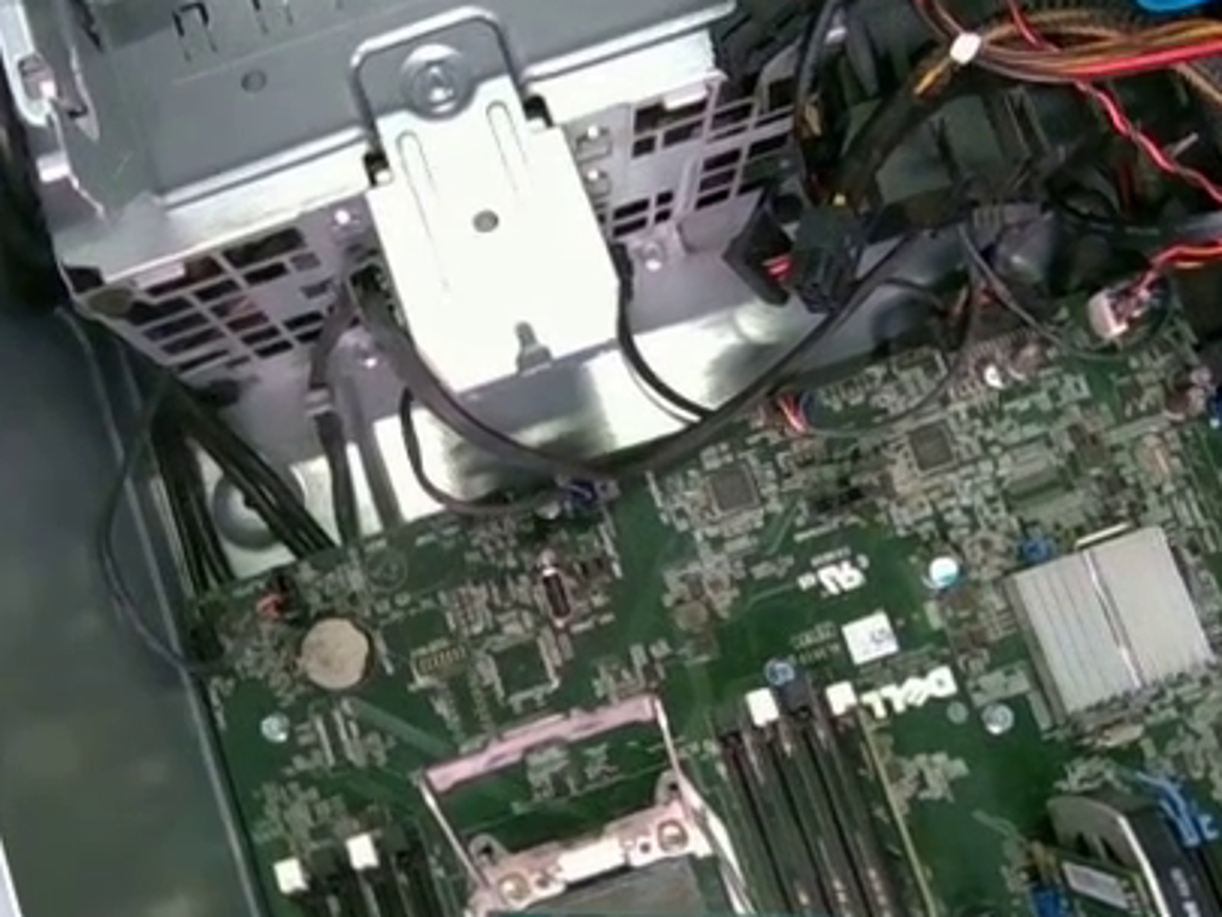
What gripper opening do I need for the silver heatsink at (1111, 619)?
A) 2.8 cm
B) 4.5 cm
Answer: B)
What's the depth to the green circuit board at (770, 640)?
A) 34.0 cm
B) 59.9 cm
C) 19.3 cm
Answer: A)
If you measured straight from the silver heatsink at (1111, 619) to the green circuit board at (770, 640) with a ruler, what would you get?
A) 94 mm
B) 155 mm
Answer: A)
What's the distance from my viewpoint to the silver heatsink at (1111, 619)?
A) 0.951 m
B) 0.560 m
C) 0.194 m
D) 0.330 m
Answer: D)
